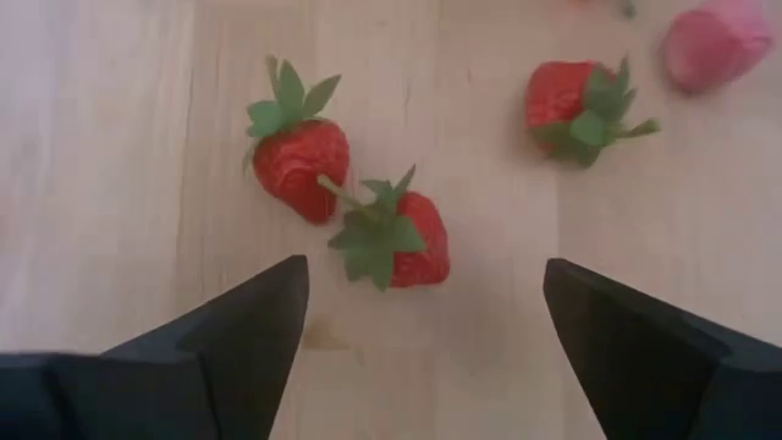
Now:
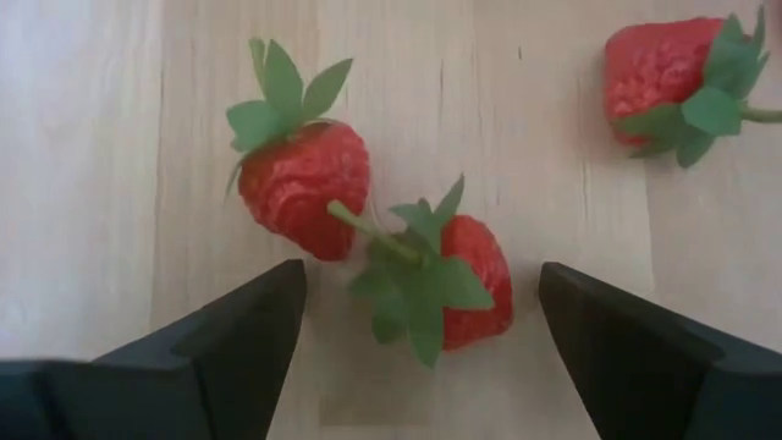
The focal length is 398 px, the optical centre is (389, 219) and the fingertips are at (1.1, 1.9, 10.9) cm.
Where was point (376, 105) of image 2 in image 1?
[357, 110]
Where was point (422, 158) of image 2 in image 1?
[390, 152]
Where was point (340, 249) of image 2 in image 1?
[324, 216]
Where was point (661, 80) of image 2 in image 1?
[558, 104]
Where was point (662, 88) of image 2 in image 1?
[558, 110]
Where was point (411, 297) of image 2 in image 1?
[372, 246]
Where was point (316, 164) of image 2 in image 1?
[311, 148]
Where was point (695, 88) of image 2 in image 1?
[579, 111]
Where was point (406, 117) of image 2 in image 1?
[379, 121]
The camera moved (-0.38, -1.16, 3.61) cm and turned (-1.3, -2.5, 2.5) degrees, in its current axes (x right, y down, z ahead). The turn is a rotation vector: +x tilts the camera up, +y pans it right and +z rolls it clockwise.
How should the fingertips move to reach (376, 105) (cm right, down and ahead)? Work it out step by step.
Same point in image 1: (357, 110)
Lens distortion: small
Corrected for the turn = (357, 110) rotated by (1.3, 2.5, -2.5) degrees = (369, 102)
Disparity in x = 369 - 376 = -7 px, too small to triangulate
Depth ≈ 11.7 cm
Right of the camera = (x - centre x) · depth / focal length = (376 - 389) · 11.7 / 398 = -0.4 cm
Down from the camera = (y - centre y) · depth / focal length = (105 - 219) · 11.7 / 398 = -3.4 cm
Offset = (right, down, depth) - fingertips = (-0.4, -3.4, 11.7) - (1.1, 1.9, 10.9) = (-1.5, -5.3, 0.8) cm
Would closing now pinch that exact spot? no
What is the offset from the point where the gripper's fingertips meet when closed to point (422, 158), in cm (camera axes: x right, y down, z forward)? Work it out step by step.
Same point in image 1: (390, 152)
Lens distortion: small
Corrected for the turn = (390, 152) rotated by (1.3, 2.5, -2.5) degrees = (404, 142)
Disparity in x = 404 - 422 = -18 px
Pixels from centre = 404 - 389 = 15 px
Depth = (focal length · move right - pixels from centre · move ahead) / disparity = (398 · (-0.38) - 15 · 3.61) / (-18) = (-151.24 - 54.15) / (-18) = -205.39 / (-18) = 11.4 cm
Right of the camera = (x - centre x) · depth / focal length = (422 - 389) · 11.4 / 398 = 0.9 cm
Down from the camera = (y - centre y) · depth / focal length = (158 - 219) · 11.4 / 398 = -1.7 cm
Offset = (right, down, depth) - fingertips = (0.9, -1.7, 11.4) - (1.1, 1.9, 10.9) = (-0.2, -3.6, 0.5) cm
Would closing now pinch that exact spot? no
